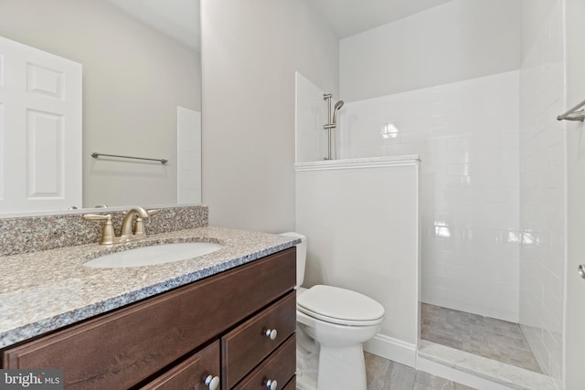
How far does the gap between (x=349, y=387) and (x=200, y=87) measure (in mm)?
1673

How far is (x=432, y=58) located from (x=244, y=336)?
8.91ft

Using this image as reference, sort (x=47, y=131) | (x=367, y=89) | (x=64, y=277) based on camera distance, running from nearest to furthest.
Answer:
(x=64, y=277), (x=47, y=131), (x=367, y=89)

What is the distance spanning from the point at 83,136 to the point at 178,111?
407 millimetres

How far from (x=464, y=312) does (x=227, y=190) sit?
7.26 ft

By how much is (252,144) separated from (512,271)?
221cm

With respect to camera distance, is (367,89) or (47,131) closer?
(47,131)

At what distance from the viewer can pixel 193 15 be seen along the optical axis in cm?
124

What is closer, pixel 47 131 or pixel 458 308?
pixel 47 131

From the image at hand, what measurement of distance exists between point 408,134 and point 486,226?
1.03 meters

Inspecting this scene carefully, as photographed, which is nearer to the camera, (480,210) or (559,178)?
(559,178)

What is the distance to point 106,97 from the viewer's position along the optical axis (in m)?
0.93

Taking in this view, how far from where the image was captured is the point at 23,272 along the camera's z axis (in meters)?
0.56

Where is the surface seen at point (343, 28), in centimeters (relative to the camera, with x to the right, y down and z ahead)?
(52, -171, 264)

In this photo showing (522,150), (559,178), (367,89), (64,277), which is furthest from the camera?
(367,89)

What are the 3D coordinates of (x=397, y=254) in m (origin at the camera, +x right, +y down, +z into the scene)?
(0.66, 0.37, 1.62)

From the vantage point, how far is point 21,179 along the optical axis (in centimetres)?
74

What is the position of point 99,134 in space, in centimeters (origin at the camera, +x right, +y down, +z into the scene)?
(-68, -21, 91)

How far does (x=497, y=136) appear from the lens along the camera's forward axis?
2080 millimetres

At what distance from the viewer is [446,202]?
2.28 m

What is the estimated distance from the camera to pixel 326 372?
4.38 ft

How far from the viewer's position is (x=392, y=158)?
1.59 m

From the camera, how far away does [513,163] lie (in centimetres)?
202
